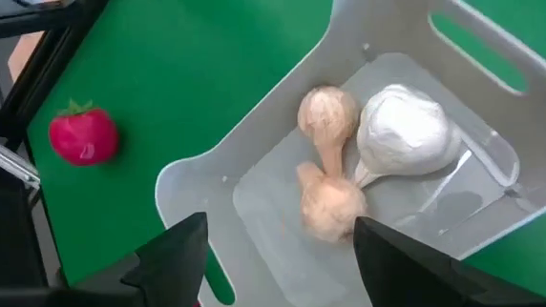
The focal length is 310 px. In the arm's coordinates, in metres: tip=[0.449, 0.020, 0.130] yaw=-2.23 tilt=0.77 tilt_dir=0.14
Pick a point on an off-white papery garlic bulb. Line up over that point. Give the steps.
Off-white papery garlic bulb: at (333, 201)
Going straight down, the gripper lands at: (375, 223)
Error right in the picture ≈ -0.015 m
Error up in the picture ≈ 0.013 m
Picture right, in the arm's axes = (cos(yaw), sin(yaw)) = (cos(-2.23), sin(-2.23)) = (-0.612, -0.790)
Picture up, in the arm's axes = (-sin(yaw), cos(yaw)) = (0.790, -0.612)
Move = error right × picture right + error up × picture up = -0.015 × (-0.612, -0.790) + 0.013 × (0.790, -0.612) = (0.019, 0.004) m
Goal = tip + move = (0.449, 0.020) + (0.019, 0.004) = (0.468, 0.024) m
Distance to move = √(0.019² + 0.004²) = 0.019 m
Lined up before the move (within 0.02 m)? 0.019 < 0.02, so yes
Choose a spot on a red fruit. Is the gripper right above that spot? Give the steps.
Red fruit: at (83, 133)
Going straight down, the gripper lands at: (375, 223)
Error right in the picture ≈ -0.271 m
Error up in the picture ≈ 0.091 m
Picture right, in the arm's axes = (cos(yaw), sin(yaw)) = (cos(-2.23), sin(-2.23)) = (-0.612, -0.790)
Picture up, in the arm's axes = (-sin(yaw), cos(yaw)) = (0.790, -0.612)
Move = error right × picture right + error up × picture up = -0.271 × (-0.612, -0.790) + 0.091 × (0.790, -0.612) = (0.238, 0.158) m
Goal = tip + move = (0.449, 0.020) + (0.238, 0.158) = (0.687, 0.178) m
Distance to move = √(0.238² + 0.158²) = 0.286 m
Lined up (within 0.02 m)? 0.286 ≥ 0.02, so no
